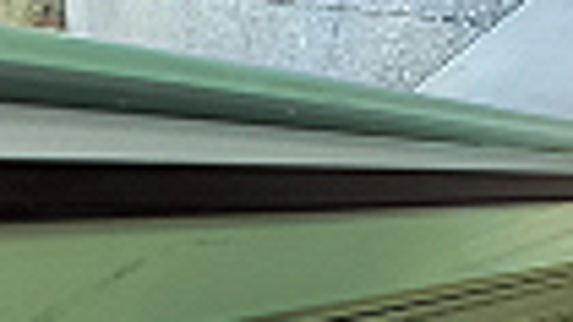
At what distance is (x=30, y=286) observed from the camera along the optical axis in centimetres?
15.9

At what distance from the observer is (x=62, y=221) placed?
154 millimetres

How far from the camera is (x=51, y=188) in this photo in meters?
0.154

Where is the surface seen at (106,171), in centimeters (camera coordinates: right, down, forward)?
(-5.9, 0.4, 16.3)

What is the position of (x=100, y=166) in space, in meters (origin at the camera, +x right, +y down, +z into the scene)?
(-0.061, 0.002, 0.163)

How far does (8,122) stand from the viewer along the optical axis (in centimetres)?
16.7

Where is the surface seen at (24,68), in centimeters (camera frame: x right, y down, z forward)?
(-9.2, -3.3, 17.7)

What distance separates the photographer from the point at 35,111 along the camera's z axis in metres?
0.176

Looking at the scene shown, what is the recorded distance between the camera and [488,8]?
1091mm

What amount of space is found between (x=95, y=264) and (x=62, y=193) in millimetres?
28

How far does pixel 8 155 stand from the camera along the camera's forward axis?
0.154 meters

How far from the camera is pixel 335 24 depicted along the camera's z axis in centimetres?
142.2

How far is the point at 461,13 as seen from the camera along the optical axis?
3.730 feet
